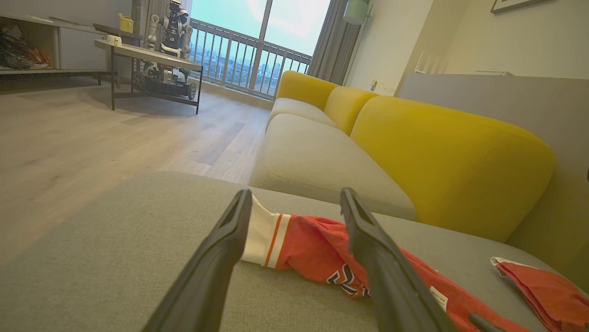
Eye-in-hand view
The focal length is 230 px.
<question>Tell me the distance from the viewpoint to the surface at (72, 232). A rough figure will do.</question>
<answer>27 centimeters</answer>
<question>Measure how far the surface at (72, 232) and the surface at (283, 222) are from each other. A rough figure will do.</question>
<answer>26 centimeters</answer>
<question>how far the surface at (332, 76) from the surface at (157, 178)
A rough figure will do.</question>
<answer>361 centimeters</answer>
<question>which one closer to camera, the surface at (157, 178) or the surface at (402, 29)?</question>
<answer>the surface at (157, 178)</answer>
